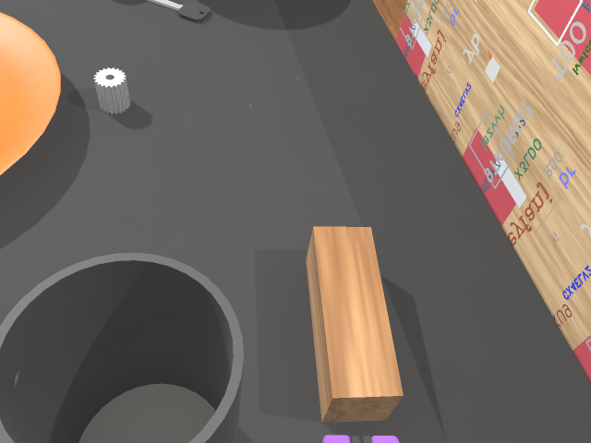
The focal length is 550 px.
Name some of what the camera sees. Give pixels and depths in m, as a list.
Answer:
- gear (112, 90): 0.358 m
- key (187, 10): 0.452 m
- mug (101, 362): 0.224 m
- block (351, 327): 0.258 m

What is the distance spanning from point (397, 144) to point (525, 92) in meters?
0.44

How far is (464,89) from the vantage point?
882 mm

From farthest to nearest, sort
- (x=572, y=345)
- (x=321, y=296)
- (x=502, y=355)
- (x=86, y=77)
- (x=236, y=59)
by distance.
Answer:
(x=572, y=345) > (x=236, y=59) > (x=86, y=77) > (x=502, y=355) > (x=321, y=296)

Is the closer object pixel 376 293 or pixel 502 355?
pixel 376 293

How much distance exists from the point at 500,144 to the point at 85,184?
2.114 ft

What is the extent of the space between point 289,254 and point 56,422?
0.15 meters

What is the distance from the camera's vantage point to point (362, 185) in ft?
1.17

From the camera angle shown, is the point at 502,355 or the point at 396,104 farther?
the point at 396,104

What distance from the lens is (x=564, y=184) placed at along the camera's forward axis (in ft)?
2.26

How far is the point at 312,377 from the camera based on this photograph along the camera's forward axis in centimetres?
27.5

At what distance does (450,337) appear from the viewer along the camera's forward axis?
0.30 metres

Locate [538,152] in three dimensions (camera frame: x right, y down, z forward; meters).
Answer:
(0.321, -0.091, 0.729)

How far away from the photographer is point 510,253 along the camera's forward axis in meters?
0.34

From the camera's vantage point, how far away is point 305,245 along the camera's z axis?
0.32 meters

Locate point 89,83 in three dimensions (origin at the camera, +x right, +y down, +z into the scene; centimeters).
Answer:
(-14.5, -9.7, 39.0)

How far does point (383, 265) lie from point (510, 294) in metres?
0.07

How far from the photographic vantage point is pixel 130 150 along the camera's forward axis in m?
0.35
